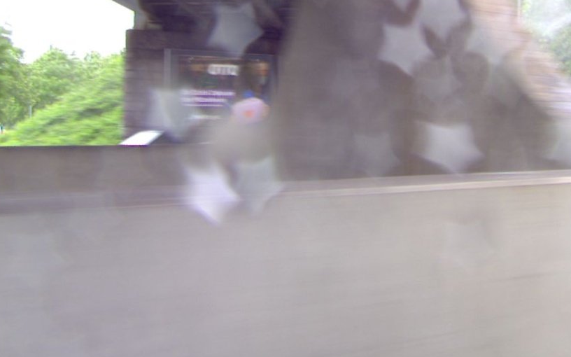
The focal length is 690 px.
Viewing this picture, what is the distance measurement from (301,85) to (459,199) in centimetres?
282

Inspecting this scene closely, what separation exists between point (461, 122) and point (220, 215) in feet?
16.9

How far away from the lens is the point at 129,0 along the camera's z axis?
69.4 feet

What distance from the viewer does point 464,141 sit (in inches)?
218

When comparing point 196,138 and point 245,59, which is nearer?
point 196,138

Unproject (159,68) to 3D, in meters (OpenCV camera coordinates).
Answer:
(-4.19, -3.52, 23.08)

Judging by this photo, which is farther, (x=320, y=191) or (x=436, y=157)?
(x=320, y=191)

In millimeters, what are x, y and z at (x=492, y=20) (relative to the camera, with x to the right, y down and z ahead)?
(1680, -1225, 5408)

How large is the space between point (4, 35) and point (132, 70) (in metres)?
15.1

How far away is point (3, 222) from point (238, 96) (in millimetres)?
15734

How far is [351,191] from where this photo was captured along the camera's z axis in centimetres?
700

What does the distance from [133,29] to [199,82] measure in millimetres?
2764

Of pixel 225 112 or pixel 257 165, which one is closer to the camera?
pixel 257 165

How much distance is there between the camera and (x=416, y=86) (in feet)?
19.9

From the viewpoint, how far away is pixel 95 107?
2868 centimetres

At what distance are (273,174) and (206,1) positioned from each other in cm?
1632

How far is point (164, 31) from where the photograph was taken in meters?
23.1

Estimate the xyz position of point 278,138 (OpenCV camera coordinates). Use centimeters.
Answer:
(-7, -48, 836)

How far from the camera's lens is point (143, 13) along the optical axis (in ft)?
76.5

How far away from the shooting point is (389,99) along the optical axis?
6.31m

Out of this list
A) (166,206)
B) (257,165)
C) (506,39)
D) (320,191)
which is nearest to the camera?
(506,39)

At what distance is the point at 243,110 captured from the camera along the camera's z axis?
79.8ft

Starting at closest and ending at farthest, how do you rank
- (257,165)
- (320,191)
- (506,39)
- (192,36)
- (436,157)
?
(506,39), (436,157), (320,191), (257,165), (192,36)
